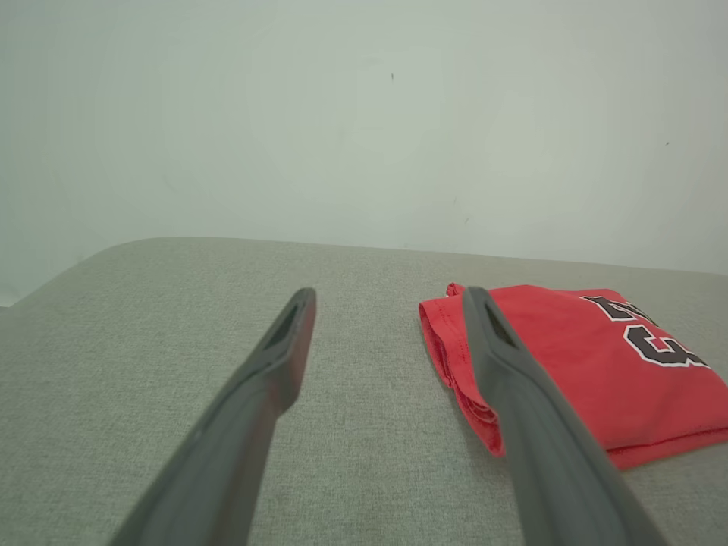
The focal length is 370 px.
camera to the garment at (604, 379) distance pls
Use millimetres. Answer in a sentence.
The depth of the garment at (604, 379) is 237 millimetres.
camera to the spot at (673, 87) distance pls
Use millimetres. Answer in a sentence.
The depth of the spot at (673, 87) is 595 millimetres.
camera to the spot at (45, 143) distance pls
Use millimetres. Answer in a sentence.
The depth of the spot at (45, 143) is 660 millimetres.
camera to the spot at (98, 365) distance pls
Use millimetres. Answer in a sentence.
The depth of the spot at (98, 365) is 273 millimetres.
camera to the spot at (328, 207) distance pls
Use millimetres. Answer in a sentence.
The depth of the spot at (328, 207) is 699 millimetres.
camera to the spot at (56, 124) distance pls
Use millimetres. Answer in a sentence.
The depth of the spot at (56, 124) is 644 millimetres.
